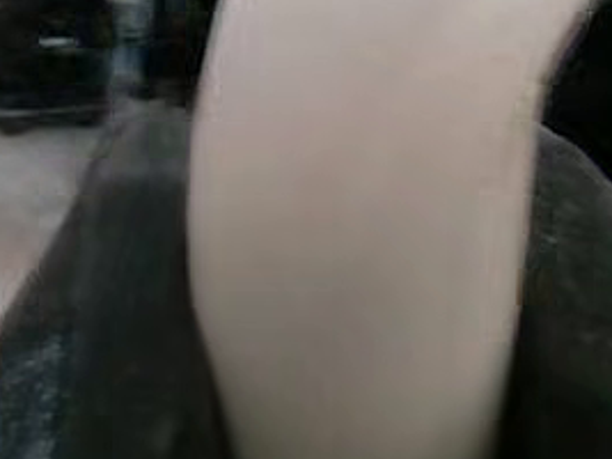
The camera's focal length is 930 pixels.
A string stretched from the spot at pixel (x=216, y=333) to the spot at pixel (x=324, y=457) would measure 0.011 metres.
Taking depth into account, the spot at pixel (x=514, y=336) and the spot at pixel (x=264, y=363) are 0.018 metres apart.
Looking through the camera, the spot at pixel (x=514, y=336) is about 0.068 metres away.
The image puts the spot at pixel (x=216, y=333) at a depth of 0.062 metres.
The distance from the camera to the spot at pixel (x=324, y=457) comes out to 0.064 metres.
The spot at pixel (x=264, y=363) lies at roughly 0.061 metres from the camera.
